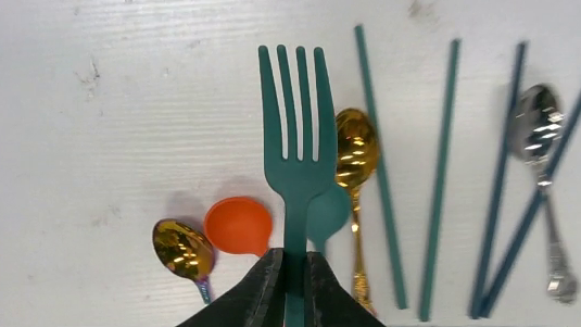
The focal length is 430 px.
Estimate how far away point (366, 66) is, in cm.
25.0
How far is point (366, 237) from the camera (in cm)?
28.3
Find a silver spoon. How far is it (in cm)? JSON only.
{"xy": [537, 123], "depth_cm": 24.9}
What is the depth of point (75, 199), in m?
0.26
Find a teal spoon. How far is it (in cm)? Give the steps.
Pixel: (329, 210)
Opposite edges: (310, 240), (343, 189)
Apparent span = √((343 - 310)² + (240 - 189)²) = 61 px
Physical span ≈ 3.9 cm
Depth = focal length × physical span / apparent span = 430 × 3.9 / 61 = 27.5 cm
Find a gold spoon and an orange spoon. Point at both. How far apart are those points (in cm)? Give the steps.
Gold spoon: pixel (184, 250), depth ≈ 25.6 cm
Orange spoon: pixel (237, 225), depth ≈ 25.8 cm
Gap in the image plane ≈ 3.5 cm
Depth gap = 25.8 - 25.6 = 0.2 cm
Total distance = √(gap in the image plane² + depth gap²) = √(3.5² + 0.2²) = 3.5 cm
